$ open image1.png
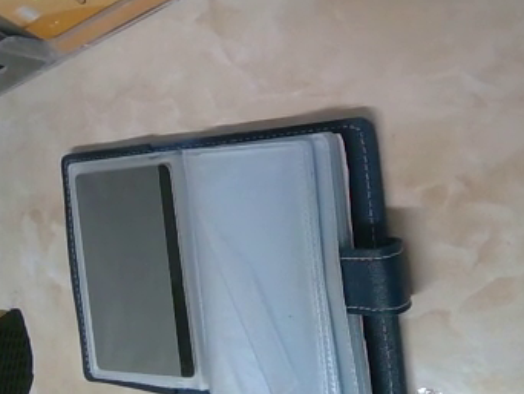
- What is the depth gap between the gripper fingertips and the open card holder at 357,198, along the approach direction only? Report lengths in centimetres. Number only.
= 9.9
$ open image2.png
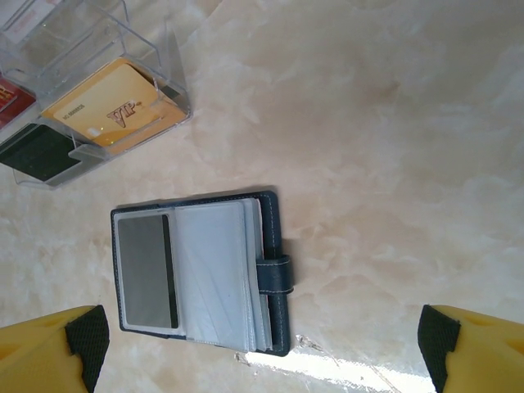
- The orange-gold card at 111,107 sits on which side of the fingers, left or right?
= left
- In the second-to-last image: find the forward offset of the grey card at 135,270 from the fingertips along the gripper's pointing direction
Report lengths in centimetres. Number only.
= 12.6
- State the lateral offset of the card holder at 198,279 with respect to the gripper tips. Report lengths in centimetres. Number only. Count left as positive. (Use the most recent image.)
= 4.5
